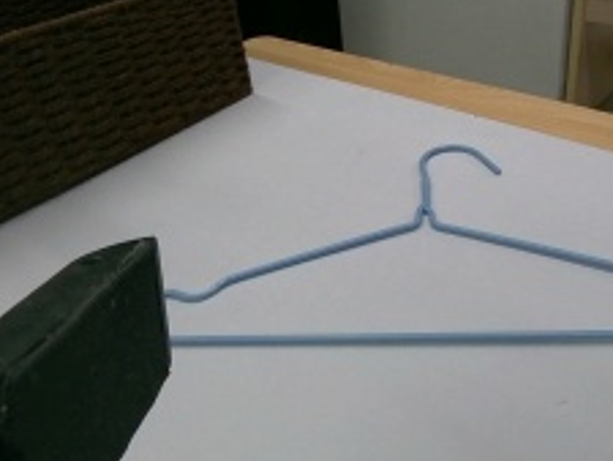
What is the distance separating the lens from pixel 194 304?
36.4 centimetres

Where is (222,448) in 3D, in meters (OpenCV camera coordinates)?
(-0.038, 0.100, 0.280)

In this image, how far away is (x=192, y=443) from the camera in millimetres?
286

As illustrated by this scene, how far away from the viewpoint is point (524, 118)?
1.686 feet

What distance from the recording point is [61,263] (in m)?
0.42

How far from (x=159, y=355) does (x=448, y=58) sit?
173.8 cm

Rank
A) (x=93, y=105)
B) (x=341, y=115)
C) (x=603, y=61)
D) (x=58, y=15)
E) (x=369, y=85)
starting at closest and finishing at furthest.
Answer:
(x=93, y=105) → (x=341, y=115) → (x=369, y=85) → (x=58, y=15) → (x=603, y=61)

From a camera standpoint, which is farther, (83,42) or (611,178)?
(83,42)

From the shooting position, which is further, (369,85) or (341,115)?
(369,85)

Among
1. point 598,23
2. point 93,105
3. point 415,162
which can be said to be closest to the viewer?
point 415,162

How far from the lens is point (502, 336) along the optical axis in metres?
0.30

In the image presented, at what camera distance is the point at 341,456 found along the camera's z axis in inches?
10.36

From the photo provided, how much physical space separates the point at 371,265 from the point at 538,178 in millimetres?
143

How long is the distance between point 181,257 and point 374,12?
1.57 m

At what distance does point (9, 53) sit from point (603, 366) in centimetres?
43.2

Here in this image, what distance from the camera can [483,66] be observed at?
162.1 cm

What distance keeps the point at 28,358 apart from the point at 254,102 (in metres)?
0.54

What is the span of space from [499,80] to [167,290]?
57.36 inches

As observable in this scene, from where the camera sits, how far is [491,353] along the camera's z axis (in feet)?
0.96

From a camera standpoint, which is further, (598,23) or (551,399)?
(598,23)

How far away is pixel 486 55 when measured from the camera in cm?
159.4

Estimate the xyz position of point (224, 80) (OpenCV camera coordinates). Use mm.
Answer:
(-75, -141, 569)

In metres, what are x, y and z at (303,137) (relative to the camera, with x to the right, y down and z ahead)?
(-0.001, -0.079, 0.508)
